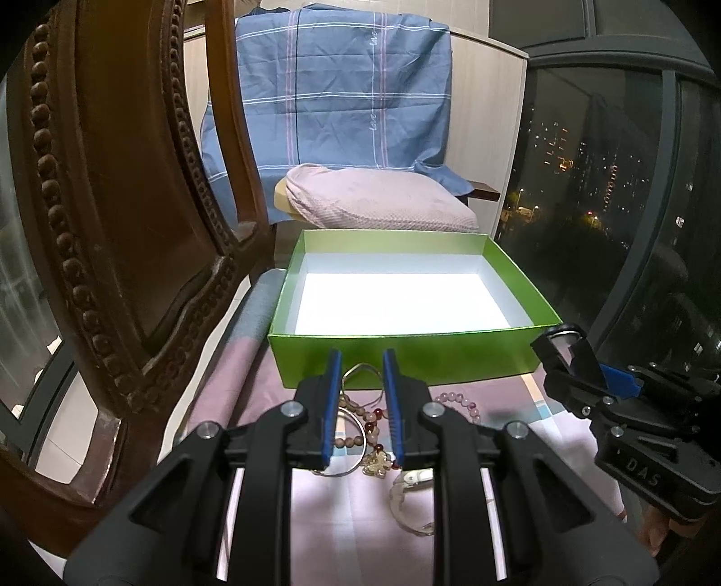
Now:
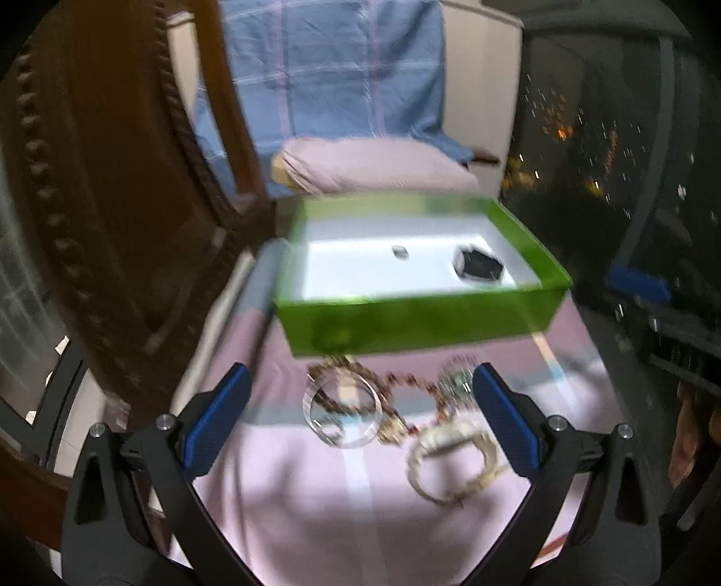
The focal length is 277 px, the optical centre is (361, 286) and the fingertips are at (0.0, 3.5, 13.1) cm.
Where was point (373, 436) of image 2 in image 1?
[358, 469]
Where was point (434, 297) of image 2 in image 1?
[426, 335]
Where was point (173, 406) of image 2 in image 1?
[165, 426]
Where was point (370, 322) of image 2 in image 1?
[361, 357]
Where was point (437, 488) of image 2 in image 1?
[417, 521]
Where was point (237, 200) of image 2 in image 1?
[237, 228]
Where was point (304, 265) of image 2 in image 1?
[300, 296]
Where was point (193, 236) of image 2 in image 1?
[192, 260]
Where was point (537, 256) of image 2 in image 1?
[528, 295]
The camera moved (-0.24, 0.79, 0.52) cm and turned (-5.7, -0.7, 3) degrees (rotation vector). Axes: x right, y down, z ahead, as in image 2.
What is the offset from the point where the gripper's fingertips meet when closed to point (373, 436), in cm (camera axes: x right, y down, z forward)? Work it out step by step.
In image 1: (358, 469)
Lens distortion: too large to triangulate
Depth by eye ≈ 18.9 cm
Right of the camera ≈ 1.0 cm
Down from the camera ≈ 11.4 cm
Offset = (right, down, depth) − fingertips = (1.0, 11.4, 18.9) − (0.0, 3.5, 13.1) = (1.0, 7.9, 5.8) cm
Between the fingers? no
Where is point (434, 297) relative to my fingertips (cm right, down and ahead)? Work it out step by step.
In image 1: (426, 335)
Lens distortion: small
Corrected for the turn = (426, 335) rotated by (5.7, 0.7, -3) degrees = (431, 304)
Parallax in y = 304 − 297 = 7 px, too small to triangulate
Depth by eye ≈ 20.5 cm
Right of the camera ≈ 5.6 cm
Down from the camera ≈ 0.8 cm
Offset = (right, down, depth) − fingertips = (5.6, 0.8, 20.5) − (0.0, 3.5, 13.1) = (5.6, -2.7, 7.4) cm
Between the fingers? no
